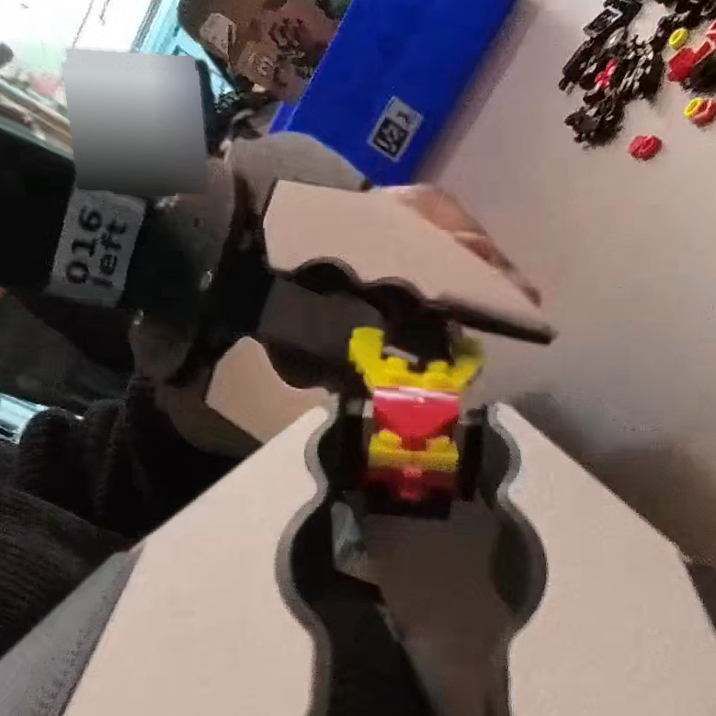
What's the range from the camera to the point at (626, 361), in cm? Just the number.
24.6

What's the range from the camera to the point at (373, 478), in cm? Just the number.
13.3

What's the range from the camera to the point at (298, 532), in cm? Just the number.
9.7

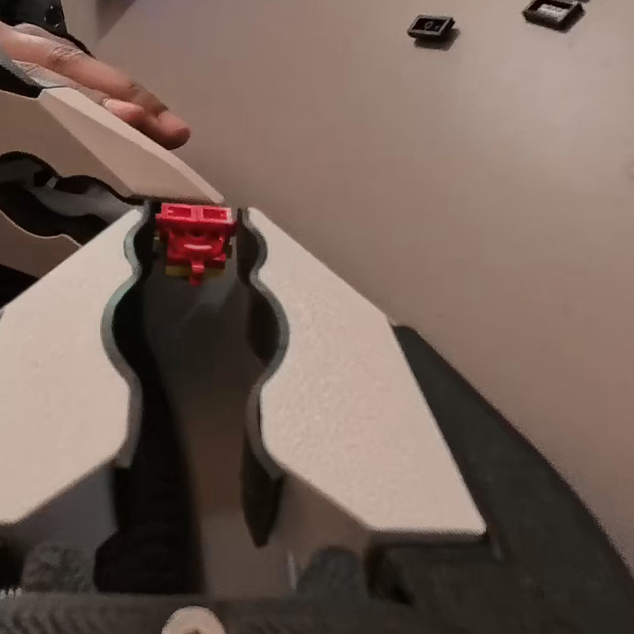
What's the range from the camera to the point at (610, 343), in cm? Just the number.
14.8

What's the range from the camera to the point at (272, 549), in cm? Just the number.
17.6

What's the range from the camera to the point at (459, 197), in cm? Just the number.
18.4

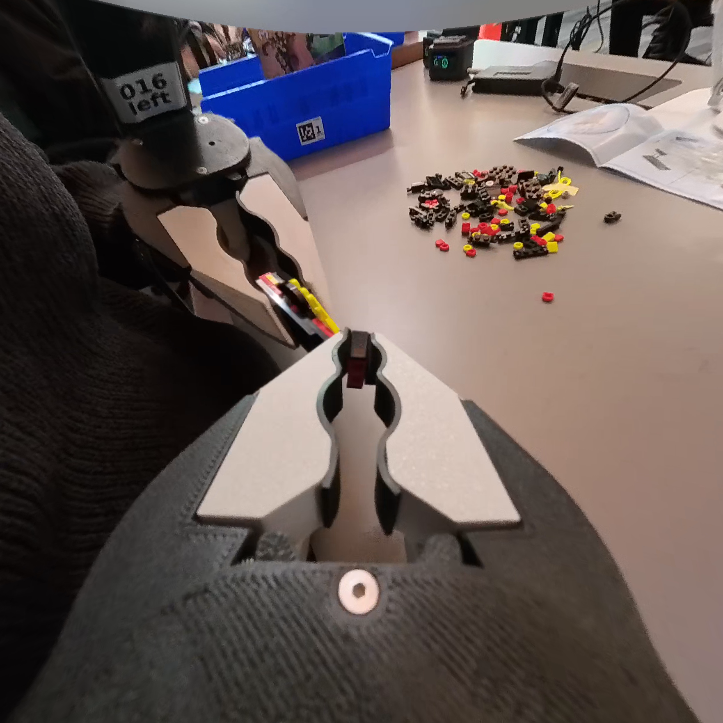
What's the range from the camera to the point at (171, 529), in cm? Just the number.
6.2

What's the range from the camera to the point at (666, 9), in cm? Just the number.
128.1

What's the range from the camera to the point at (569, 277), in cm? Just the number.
28.0

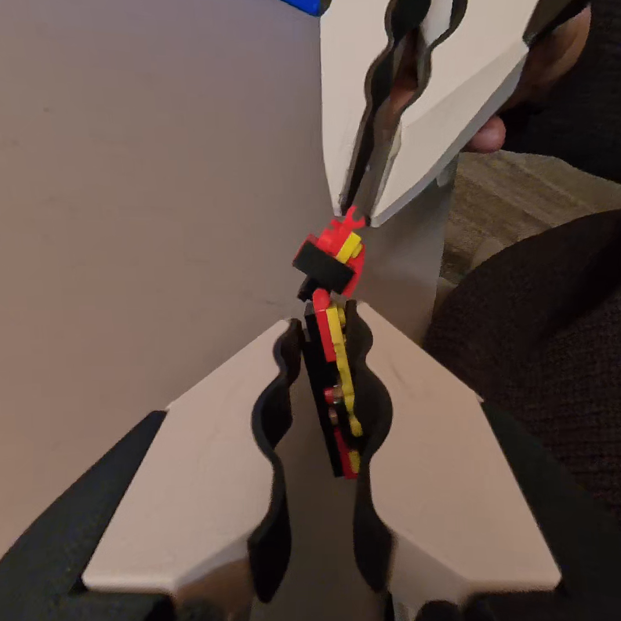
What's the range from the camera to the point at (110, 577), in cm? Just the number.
6.1

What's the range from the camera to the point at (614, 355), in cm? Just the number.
17.8

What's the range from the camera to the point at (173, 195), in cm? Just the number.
22.5

